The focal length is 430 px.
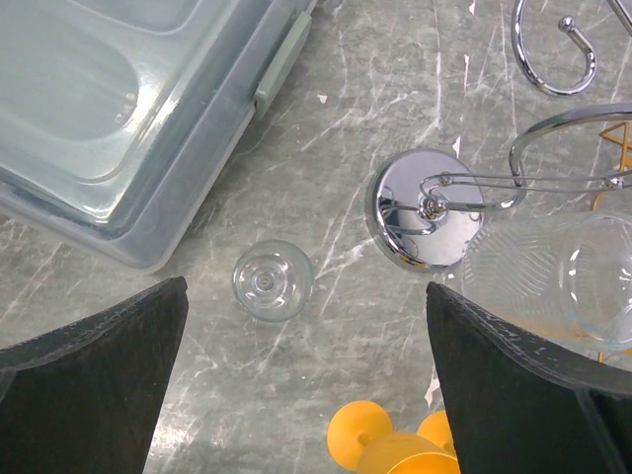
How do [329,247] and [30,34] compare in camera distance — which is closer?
[30,34]

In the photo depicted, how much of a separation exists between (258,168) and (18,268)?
255mm

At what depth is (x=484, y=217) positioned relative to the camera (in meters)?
0.512

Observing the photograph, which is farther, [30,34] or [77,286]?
[77,286]

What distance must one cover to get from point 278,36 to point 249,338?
0.291m

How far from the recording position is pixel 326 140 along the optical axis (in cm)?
49.5

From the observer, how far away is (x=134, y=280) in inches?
17.04

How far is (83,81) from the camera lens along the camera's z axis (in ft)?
0.784

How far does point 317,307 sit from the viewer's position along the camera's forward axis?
1.538 ft

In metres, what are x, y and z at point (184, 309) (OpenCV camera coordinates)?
(-0.046, 0.025, 0.149)

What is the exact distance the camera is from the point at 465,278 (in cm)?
49.0

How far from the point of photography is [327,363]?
46.4 centimetres

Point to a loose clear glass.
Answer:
[273,279]

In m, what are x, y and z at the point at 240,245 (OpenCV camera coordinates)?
(-0.081, 0.009, 0.460)

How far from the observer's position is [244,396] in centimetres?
44.2

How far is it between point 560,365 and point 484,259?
1.465ft

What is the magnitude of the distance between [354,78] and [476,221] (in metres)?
0.226

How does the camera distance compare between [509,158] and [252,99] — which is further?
[509,158]
